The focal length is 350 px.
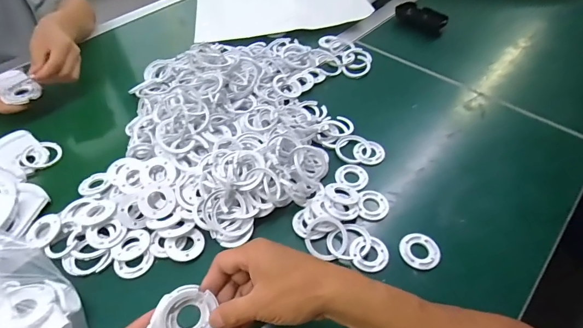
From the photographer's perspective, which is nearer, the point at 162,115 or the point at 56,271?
the point at 56,271

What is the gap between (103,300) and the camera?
37.5 cm

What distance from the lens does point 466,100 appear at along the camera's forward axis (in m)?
0.60

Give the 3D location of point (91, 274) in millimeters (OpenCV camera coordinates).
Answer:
(-228, 127, 399)

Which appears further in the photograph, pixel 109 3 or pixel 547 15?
pixel 547 15

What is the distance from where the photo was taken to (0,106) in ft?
1.80

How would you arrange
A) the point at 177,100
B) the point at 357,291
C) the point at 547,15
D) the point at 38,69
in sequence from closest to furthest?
the point at 357,291 → the point at 177,100 → the point at 38,69 → the point at 547,15

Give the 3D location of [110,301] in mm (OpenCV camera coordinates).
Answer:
(-194, 148, 374)

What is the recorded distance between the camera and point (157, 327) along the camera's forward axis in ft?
0.98

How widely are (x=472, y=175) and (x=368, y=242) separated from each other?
20.9 cm

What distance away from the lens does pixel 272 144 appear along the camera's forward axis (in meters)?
0.44

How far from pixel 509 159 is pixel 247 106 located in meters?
0.41

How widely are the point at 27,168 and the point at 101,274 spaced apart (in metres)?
0.23

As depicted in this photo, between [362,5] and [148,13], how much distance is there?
0.49 m

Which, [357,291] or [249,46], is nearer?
[357,291]

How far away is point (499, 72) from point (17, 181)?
4.755 feet

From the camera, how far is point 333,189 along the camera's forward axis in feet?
1.47

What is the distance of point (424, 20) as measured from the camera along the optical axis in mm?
741

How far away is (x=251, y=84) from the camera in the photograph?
0.56 meters

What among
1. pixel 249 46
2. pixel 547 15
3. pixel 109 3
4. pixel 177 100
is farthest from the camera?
pixel 547 15

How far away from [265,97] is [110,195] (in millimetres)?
267

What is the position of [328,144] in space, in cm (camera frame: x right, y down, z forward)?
(5.6, -2.9, 51.8)

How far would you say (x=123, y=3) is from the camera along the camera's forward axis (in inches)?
32.67
